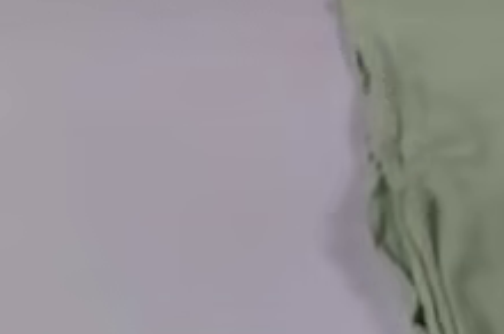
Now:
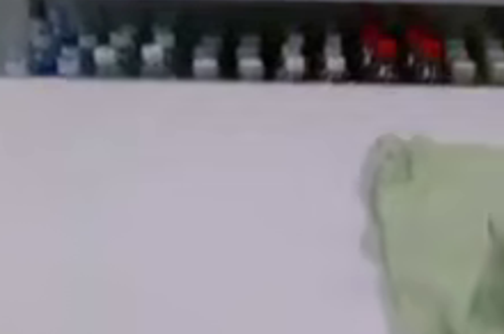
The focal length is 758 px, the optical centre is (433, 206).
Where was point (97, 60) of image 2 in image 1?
out of view
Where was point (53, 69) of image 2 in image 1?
out of view
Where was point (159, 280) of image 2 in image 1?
[139, 84]
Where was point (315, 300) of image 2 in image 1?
[263, 95]
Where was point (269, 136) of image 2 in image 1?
out of view
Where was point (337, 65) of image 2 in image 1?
out of view
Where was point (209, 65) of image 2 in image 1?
out of view
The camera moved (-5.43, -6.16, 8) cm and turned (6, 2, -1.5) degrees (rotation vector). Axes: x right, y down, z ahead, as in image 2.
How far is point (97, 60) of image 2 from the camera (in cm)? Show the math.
Same point in image 1: out of view, so can't triangulate
Depth: about 120.4 cm
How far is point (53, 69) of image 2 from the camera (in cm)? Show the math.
Same point in image 1: out of view, so can't triangulate
Depth: about 124.4 cm
